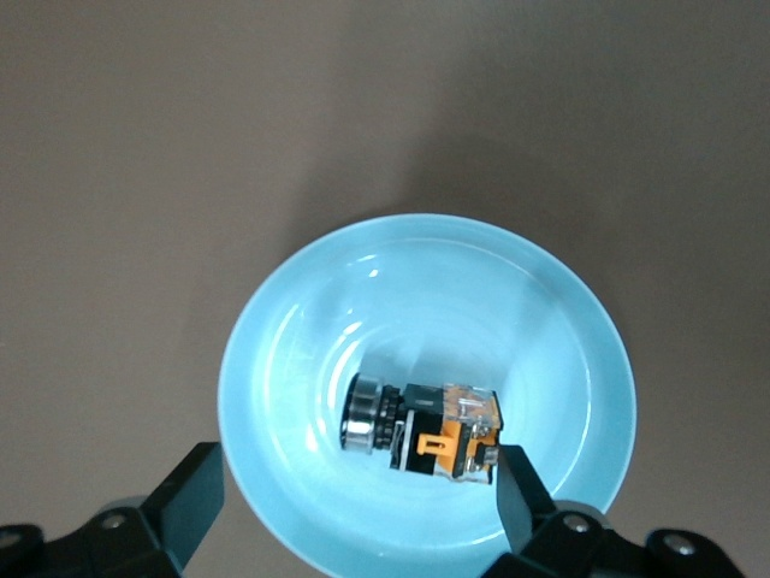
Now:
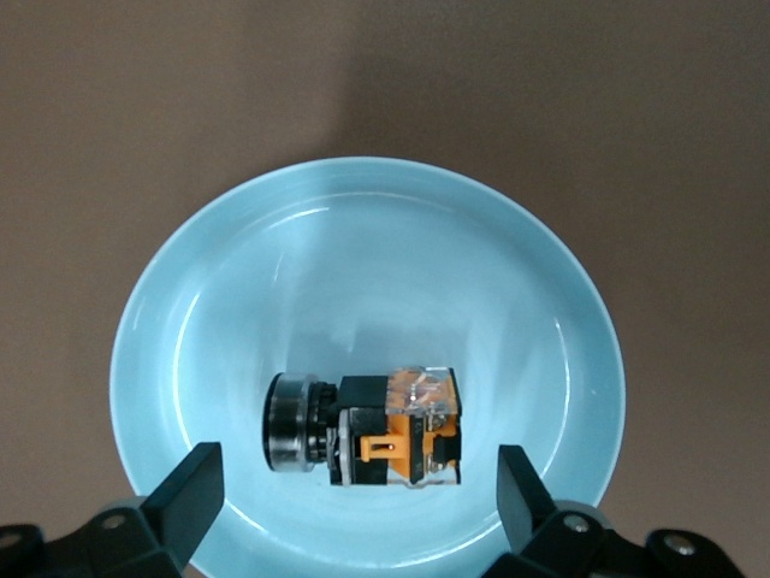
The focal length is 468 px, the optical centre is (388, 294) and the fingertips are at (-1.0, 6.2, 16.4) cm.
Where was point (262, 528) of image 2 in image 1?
[315, 497]
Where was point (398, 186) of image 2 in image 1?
[458, 235]
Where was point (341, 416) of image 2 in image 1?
[408, 414]
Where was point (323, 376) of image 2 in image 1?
[390, 380]
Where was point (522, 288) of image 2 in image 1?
[558, 329]
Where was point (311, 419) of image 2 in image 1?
[380, 414]
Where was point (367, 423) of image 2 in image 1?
[426, 424]
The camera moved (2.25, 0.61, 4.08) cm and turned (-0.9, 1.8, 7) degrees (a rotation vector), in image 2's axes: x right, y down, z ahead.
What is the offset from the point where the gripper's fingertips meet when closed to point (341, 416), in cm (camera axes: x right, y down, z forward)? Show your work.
Same point in image 1: (408, 414)
Lens distortion: small
Without the rotation = (408, 414) rotated by (0.9, -1.8, -7) degrees = (407, 404)
Parallax in x = 407 - 341 = 66 px
Pixels from centre = 407 - 388 = 19 px
Depth = (focal length × move right - pixels from centre × move ahead) / parallax = (468 × 2.25 - 19 × 4.08) / 66 = (1053 - 77.52) / 66 = 975.48 / 66 = 14.8 cm
Right of the camera = (x - centre x) × depth / focal length = (341 - 388) × 14.8 / 468 = -1.5 cm
Down from the camera = (y - centre y) × depth / focal length = (416 - 294) × 14.8 / 468 = 3.9 cm
Offset = (right, down, depth) - fingertips = (-1.5, 3.9, 14.8) - (-1.0, 6.2, 16.4) = (-0.5, -2.3, -1.6) cm
Would the fingertips close on that exact spot? no
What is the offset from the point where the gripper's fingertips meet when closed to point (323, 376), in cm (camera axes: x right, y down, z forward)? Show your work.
Same point in image 1: (390, 380)
Lens distortion: small
Without the rotation = (390, 380) rotated by (0.9, -1.8, -7) degrees = (385, 372)
Parallax in x = 385 - 323 = 62 px
Pixels from centre = 385 - 388 = -3 px
Depth = (focal length × move right - pixels from centre × move ahead) / parallax = (468 × 2.25 - (-3) × 4.08) / 62 = (1053 - (-12.24)) / 62 = 1065.24 / 62 = 17.2 cm
Right of the camera = (x - centre x) × depth / focal length = (323 - 388) × 17.2 / 468 = -2.4 cm
Down from the camera = (y - centre y) × depth / focal length = (376 - 294) × 17.2 / 468 = 3.0 cm
Offset = (right, down, depth) - fingertips = (-2.4, 3.0, 17.2) - (-1.0, 6.2, 16.4) = (-1.4, -3.2, 0.8) cm
Would the fingertips close on that exact spot? no
